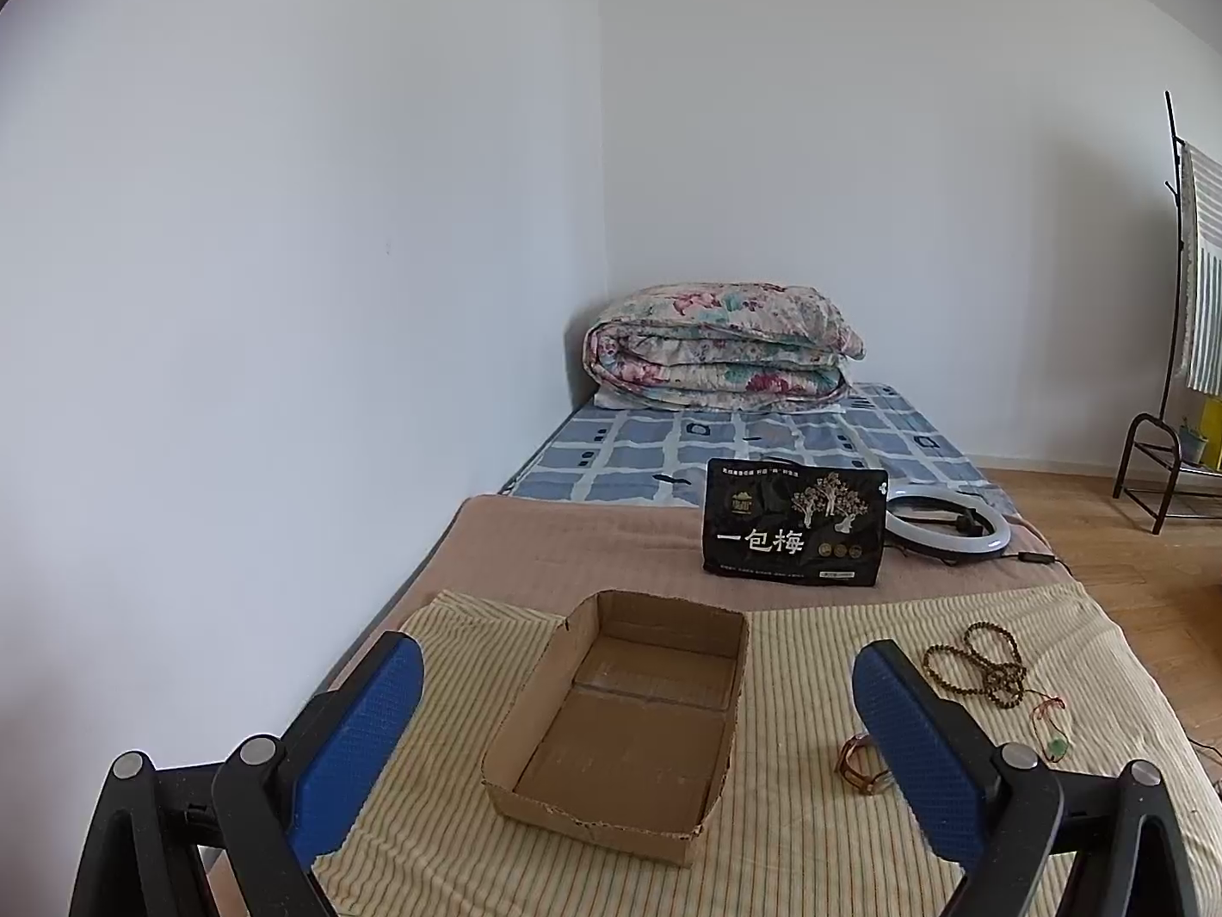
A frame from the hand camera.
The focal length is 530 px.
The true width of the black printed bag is 149 mm.
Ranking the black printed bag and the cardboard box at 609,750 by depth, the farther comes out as the black printed bag.
